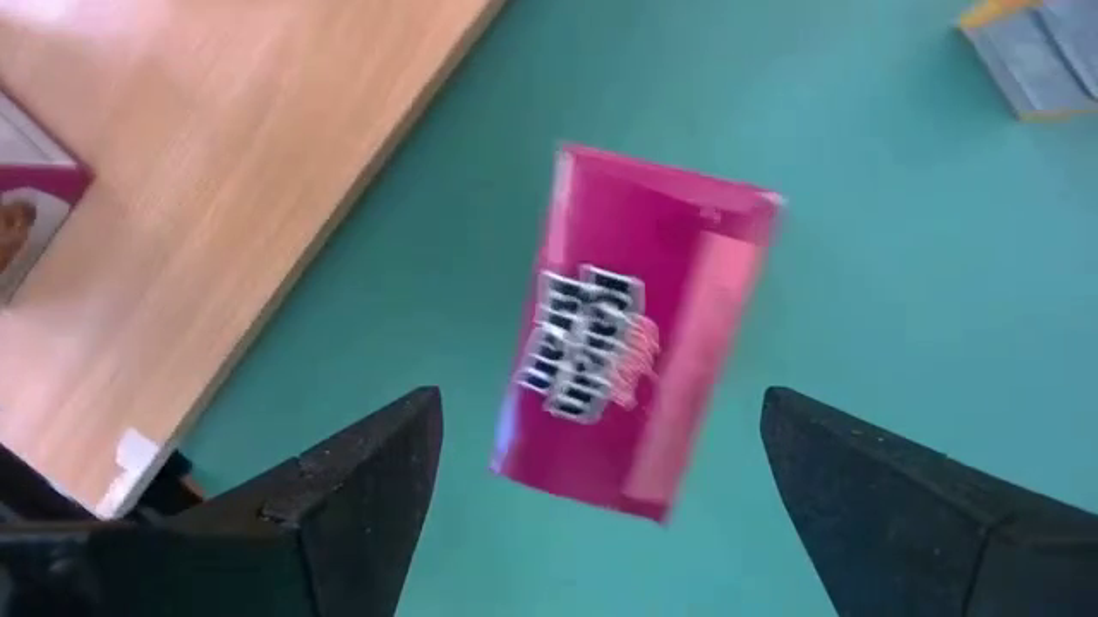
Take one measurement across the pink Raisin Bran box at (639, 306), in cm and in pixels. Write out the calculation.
Real span ≈ 6.5 cm
Opposite edges: (595, 504), (671, 168)
Span in pixels = √((671 - 595)² + (504 - 168)²) = 344 px
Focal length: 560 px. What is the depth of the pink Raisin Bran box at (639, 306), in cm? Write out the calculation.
Depth = focal length × real span / span in pixels = 560 × 6.5 / 344 = 10.6 cm
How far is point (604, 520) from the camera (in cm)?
25.2
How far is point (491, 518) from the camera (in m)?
0.257
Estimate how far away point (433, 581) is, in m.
0.268
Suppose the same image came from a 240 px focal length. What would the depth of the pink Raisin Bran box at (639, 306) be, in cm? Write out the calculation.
Depth = focal length × real span / span in pixels = 240 × 6.5 / 344 = 4.5 cm
